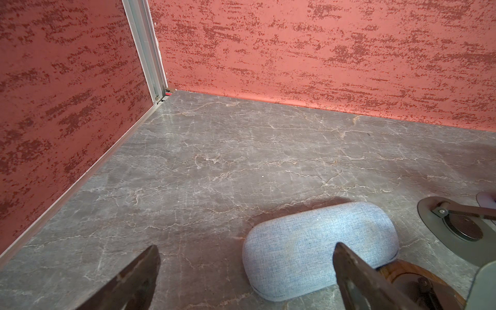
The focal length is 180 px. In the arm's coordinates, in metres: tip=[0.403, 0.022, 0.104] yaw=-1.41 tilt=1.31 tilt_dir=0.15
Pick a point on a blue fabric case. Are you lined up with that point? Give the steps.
Blue fabric case: at (288, 247)
Going straight down, the gripper lands at: (238, 299)
Gap right in the image ≈ 0.043 m
Gap up in the image ≈ 0.029 m
Image right, in the arm's axes = (cos(yaw), sin(yaw)) = (cos(-1.41), sin(-1.41)) = (0.160, -0.987)
Image up, in the arm's axes = (-sin(yaw), cos(yaw)) = (0.987, 0.160)
Move = gap right · image right + gap up · image up = 0.043 · (0.160, -0.987) + 0.029 · (0.987, 0.160) = (0.036, -0.038) m
Target = tip + move = (0.403, 0.022) + (0.036, -0.038) = (0.439, -0.016) m
Length of the move = √(0.036² + (-0.038)²) = 0.052 m
Lined up (within 0.02 m)? 0.052 ≥ 0.02, so no
